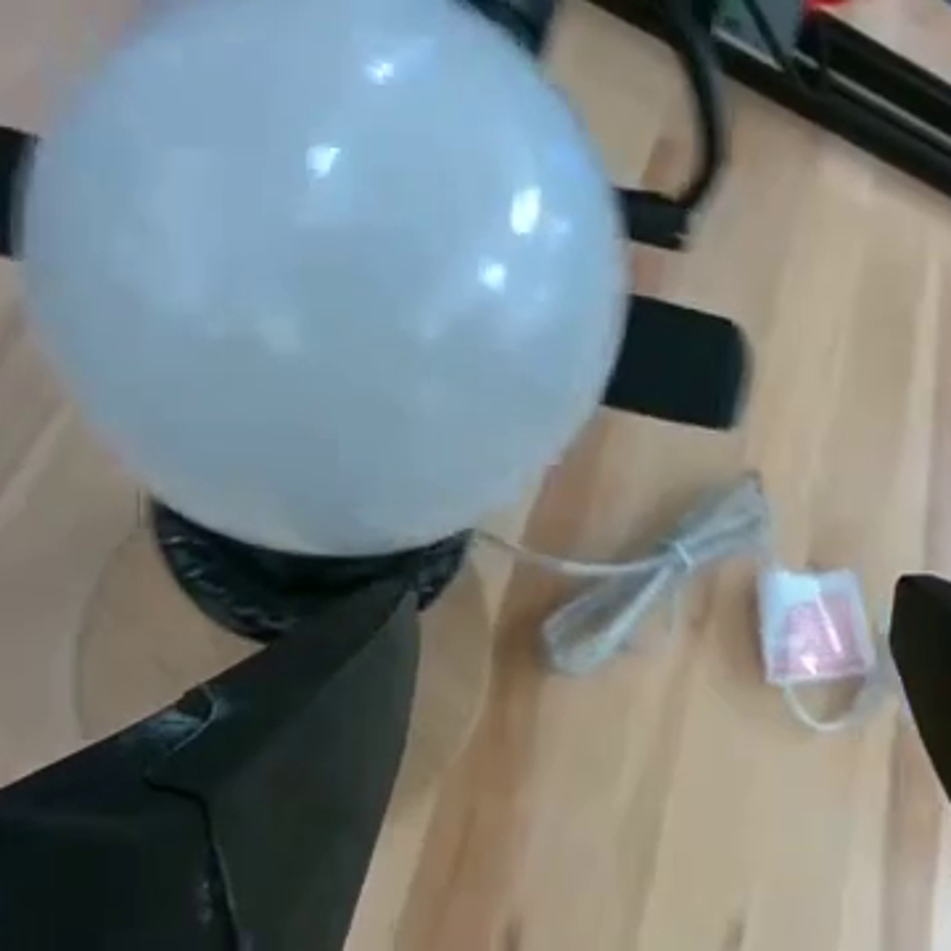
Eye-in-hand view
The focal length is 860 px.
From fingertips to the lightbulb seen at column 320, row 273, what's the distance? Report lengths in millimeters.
59
